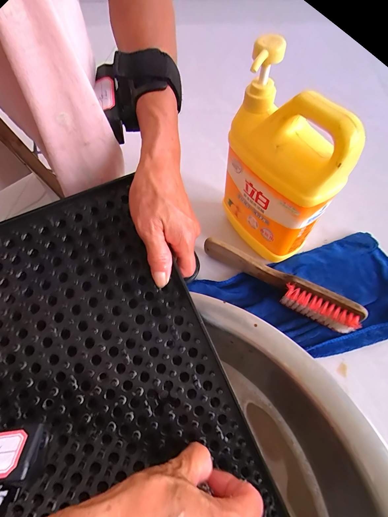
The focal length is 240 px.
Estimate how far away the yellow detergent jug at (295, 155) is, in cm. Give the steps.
Edges: (285, 40), (233, 226)
Real size ≈ 24.5 cm
Size in the image = √((285 - 233)² + (226 - 40)²) = 193 px
Depth = focal length · real size / size in the image = 240 · 24.5 / 193 = 30.5 cm
